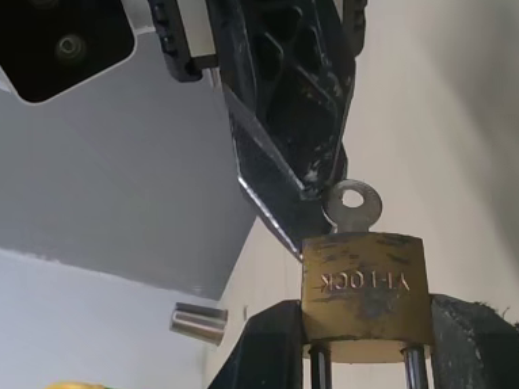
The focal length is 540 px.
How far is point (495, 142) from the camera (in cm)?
23.2
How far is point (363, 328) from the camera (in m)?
0.092
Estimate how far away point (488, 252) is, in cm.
21.7
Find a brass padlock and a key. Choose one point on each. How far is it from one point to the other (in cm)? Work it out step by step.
Brass padlock: pixel (362, 288), depth ≈ 9.5 cm
Key: pixel (351, 206), depth ≈ 11.2 cm
Difference across the image ≈ 1.6 cm
Depth difference = 11.2 - 9.5 = 1.7 cm
Distance = sqrt(difference across the image^2 + depth difference^2) = sqrt(1.6^2 + 1.7^2) = 2.3 cm
